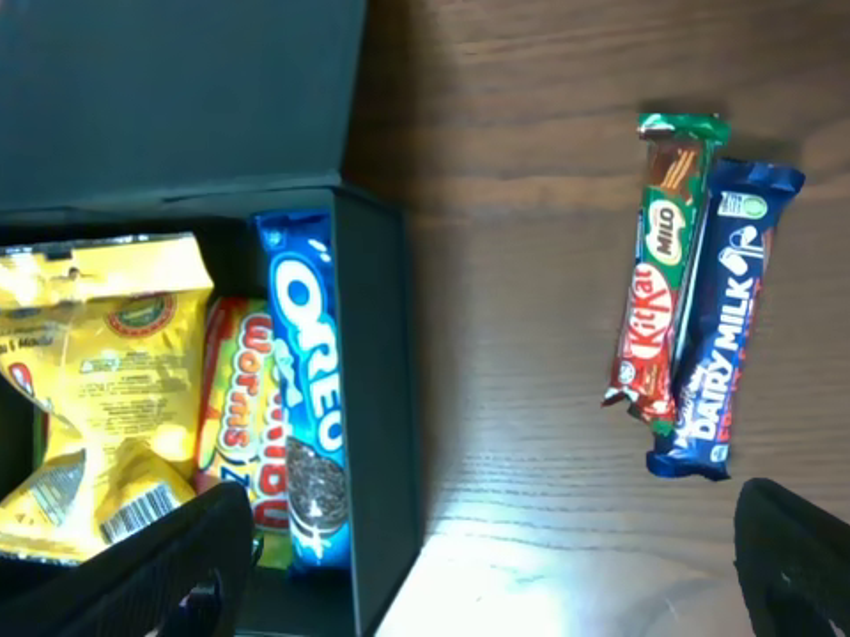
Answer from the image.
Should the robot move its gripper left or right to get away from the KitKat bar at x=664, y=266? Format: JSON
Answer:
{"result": "left"}
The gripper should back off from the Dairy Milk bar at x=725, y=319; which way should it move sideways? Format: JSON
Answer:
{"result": "left"}
